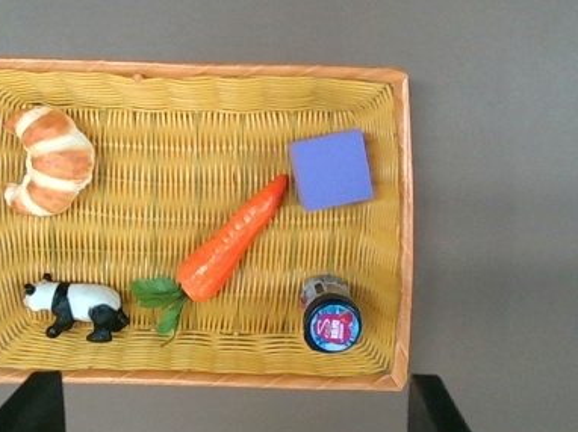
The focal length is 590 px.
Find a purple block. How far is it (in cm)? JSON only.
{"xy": [333, 177], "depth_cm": 50.0}
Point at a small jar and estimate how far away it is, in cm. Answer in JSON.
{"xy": [333, 320], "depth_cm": 48.7}
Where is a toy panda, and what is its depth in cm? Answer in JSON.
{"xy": [88, 302], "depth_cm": 53.6}
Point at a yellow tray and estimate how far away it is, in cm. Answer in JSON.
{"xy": [188, 136], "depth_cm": 55.8}
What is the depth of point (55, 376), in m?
0.146
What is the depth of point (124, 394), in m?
0.582
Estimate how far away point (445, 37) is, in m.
0.560
